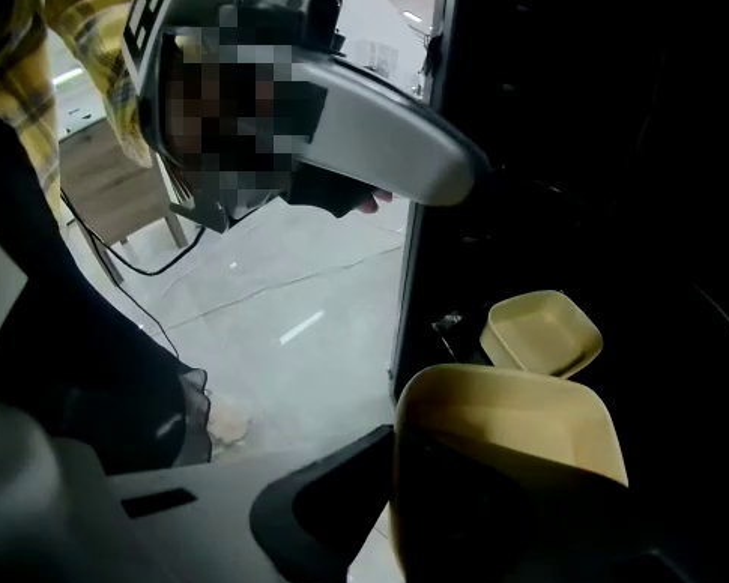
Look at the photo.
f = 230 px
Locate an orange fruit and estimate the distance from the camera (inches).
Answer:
Not in this picture
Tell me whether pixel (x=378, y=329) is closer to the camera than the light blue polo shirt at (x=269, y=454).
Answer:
Can't see any light blue polo shirt
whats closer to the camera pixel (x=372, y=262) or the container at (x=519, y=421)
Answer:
The container at (x=519, y=421)
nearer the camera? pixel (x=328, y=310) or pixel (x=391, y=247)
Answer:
Pixel (x=328, y=310)
